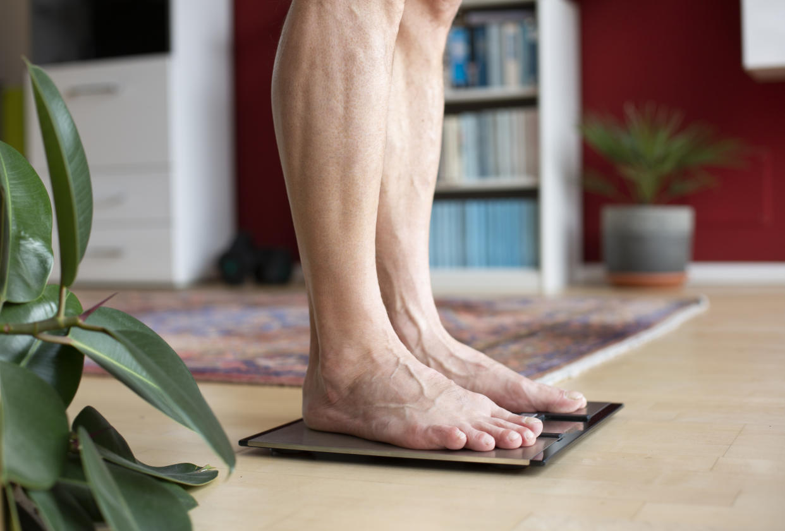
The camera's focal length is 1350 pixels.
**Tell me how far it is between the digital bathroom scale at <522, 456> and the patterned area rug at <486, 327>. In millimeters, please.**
Around 1038 mm.

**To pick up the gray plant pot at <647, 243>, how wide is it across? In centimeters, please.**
Something like 21.8 cm.

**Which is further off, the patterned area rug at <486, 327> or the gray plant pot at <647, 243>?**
The gray plant pot lies farther out.

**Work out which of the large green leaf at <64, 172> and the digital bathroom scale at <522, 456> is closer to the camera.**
the large green leaf

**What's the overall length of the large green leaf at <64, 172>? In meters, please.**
around 0.178 m

